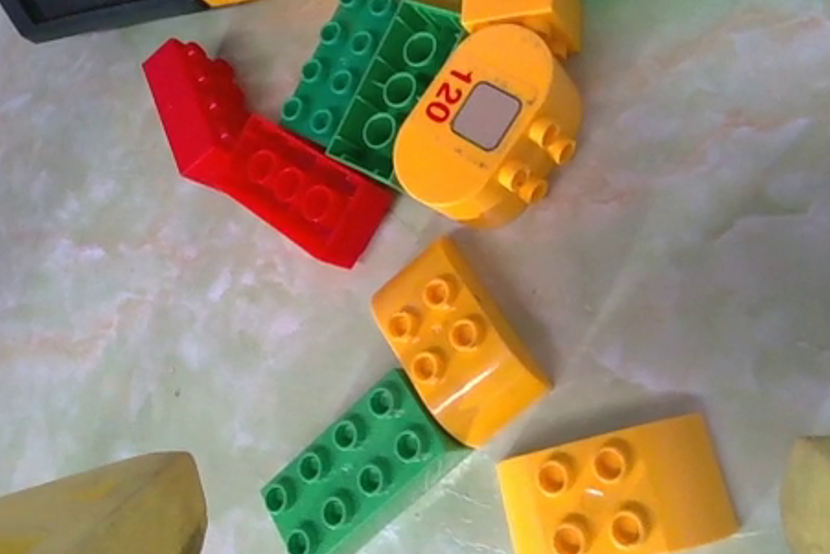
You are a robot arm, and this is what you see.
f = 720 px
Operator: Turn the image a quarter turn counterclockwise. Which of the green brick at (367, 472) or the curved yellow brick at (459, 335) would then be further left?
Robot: the curved yellow brick
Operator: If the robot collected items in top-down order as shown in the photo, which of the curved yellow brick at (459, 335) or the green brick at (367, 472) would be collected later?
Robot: the green brick
